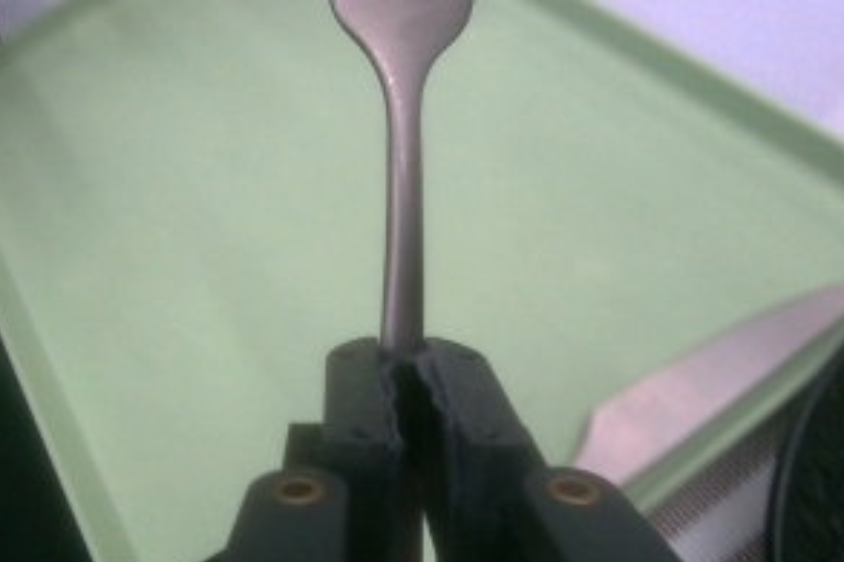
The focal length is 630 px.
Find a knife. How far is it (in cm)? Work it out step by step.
Location: (649, 419)
Edge pixels: (710, 342), (745, 394)
Span in the image = √((745 - 710)² + (394 - 342)²) = 63 px
True span ≈ 1.8 cm
Distance from the camera = focal length × true span / span in the image = 630 × 1.8 / 63 = 18.0 cm
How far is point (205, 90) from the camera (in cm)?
29.5
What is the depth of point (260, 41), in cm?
30.1
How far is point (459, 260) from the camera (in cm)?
22.2
